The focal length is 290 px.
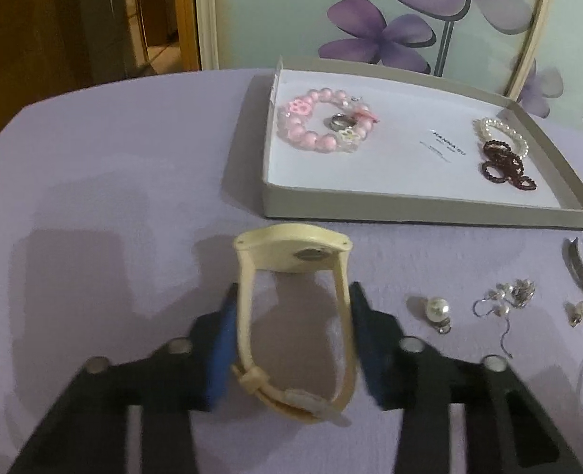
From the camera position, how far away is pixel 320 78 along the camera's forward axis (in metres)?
0.258

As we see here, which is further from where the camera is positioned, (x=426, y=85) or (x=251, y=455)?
(x=426, y=85)

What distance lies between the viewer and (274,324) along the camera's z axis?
127 mm

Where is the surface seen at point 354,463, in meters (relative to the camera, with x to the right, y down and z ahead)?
(0.025, 0.094, 0.090)

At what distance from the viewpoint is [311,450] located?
94 mm

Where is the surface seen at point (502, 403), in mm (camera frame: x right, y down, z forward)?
(53, 43, 50)

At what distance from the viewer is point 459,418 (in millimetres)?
100

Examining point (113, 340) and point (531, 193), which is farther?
point (531, 193)

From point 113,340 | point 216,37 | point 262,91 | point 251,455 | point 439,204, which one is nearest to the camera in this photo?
point 251,455

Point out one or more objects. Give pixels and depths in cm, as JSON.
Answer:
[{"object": "cream rubber watch strap", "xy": [293, 314], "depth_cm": 13.0}]

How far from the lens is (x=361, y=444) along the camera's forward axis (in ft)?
0.313

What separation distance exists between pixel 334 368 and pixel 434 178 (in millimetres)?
149

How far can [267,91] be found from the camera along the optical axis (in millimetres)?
252

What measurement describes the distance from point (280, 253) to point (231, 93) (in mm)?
200

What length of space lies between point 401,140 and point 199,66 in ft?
1.766

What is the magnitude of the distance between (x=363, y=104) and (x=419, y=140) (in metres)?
0.059

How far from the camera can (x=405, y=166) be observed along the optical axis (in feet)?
0.636

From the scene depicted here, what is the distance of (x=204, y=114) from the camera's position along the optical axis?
0.740ft
